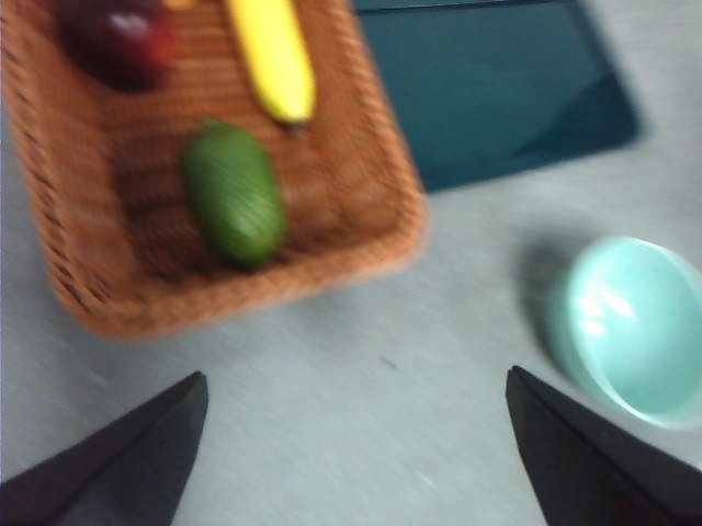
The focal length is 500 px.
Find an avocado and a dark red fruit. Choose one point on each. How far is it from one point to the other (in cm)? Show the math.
Avocado: pixel (231, 193), depth ≈ 26.2 cm
Dark red fruit: pixel (120, 42), depth ≈ 26.7 cm
Offset in the image plane ≈ 10.1 cm
Depth offset = 26.7 - 26.2 = 0.5 cm
Distance = √(offset in the image plane² + depth offset²) = √(10.1² + 0.5²) = 10.1 cm
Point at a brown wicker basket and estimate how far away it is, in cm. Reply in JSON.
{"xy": [240, 296], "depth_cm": 25.0}
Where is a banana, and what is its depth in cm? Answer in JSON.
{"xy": [271, 56], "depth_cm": 30.8}
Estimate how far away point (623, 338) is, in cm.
39.0
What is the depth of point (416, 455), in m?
0.32
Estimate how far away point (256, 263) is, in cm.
27.5
